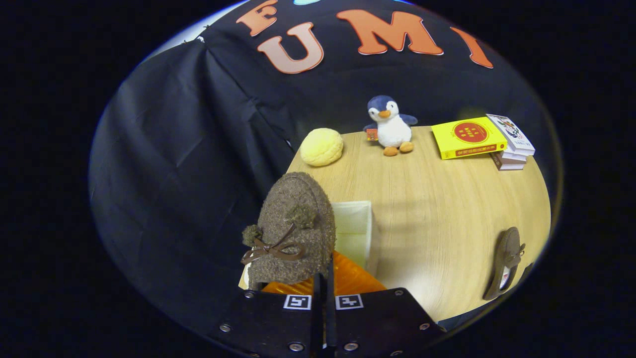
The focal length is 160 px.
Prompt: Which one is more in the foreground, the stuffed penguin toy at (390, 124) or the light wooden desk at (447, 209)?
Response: The light wooden desk.

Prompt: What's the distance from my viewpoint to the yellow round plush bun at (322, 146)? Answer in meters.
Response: Roughly 0.554 m.

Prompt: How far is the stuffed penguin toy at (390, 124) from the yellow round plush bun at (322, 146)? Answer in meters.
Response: Roughly 0.252 m.

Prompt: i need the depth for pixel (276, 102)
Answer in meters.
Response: Roughly 0.825 m.

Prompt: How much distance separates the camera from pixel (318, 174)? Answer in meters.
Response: Roughly 0.617 m.

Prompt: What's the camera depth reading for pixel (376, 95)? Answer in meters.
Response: Roughly 0.598 m.

